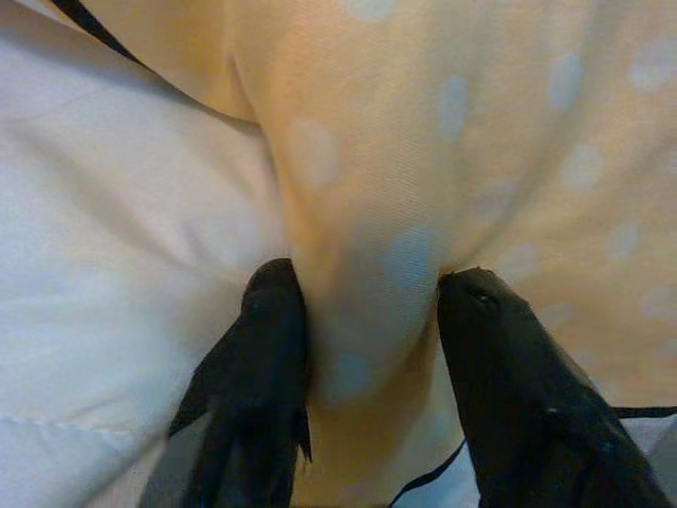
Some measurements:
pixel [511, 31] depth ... 2.9 in.
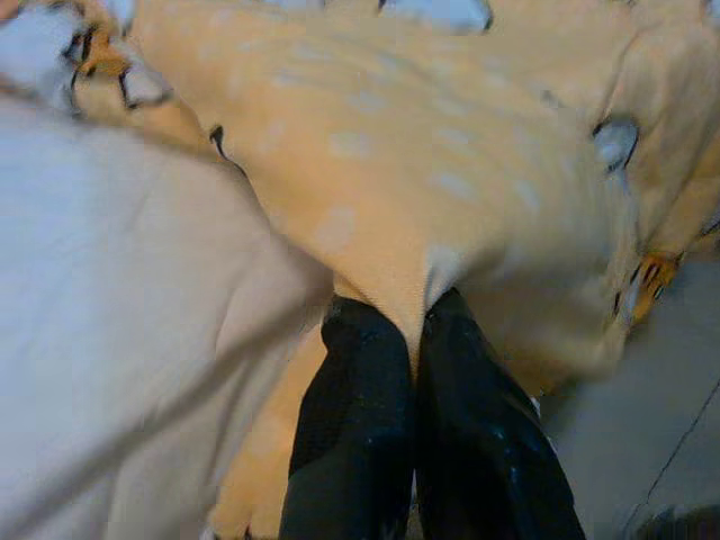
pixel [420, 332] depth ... 3.0 in.
